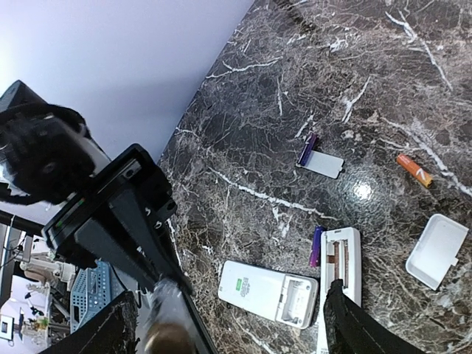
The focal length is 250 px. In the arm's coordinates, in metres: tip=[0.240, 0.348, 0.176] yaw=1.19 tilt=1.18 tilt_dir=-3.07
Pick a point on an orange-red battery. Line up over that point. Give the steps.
Orange-red battery: pixel (403, 160)
Spot straight below the gripper: (362, 298)
Gap right in the image ≈ 0.072 m
Gap up in the image ≈ 0.112 m
Image right, in the arm's axes = (cos(yaw), sin(yaw)) = (cos(1.19), sin(1.19)) = (0.372, 0.928)
Image up, in the arm's axes = (-sin(yaw), cos(yaw)) = (-0.928, 0.372)
Move = gap right × image right + gap up × image up = 0.072 × (0.372, 0.928) + 0.112 × (-0.928, 0.372) = (-0.077, 0.108) m
New position = tip + move = (0.240, 0.348) + (-0.077, 0.108) = (0.163, 0.456) m
Length of the move = √((-0.077)² + 0.108²) = 0.133 m
Lined up before the move (within 0.02 m)? 0.133 ≥ 0.02, so no
